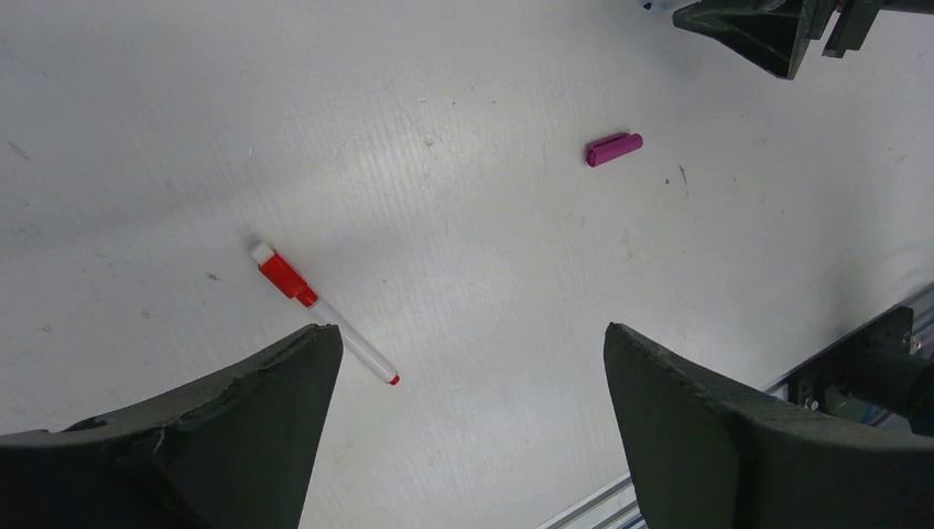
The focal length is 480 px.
Input: If the magenta cap near (623, 142) and the white pen near (277, 269) exchange spots in this image, where does the magenta cap near (623, 142) sit relative to the white pen near (277, 269), right or left?
Output: left
Input: If you ran np.fliplr on the photo, which side would the magenta cap near (623, 142) appear on, left or right?
Output: left
Input: In image coordinates where y increases downward, which object has the bigger y value: the white pen near (277, 269) or the magenta cap near (623, 142)?
Output: the white pen
Input: Swinging the camera right or left would put the white pen near (277, 269) farther from the centre of view. Which is it?
Output: right
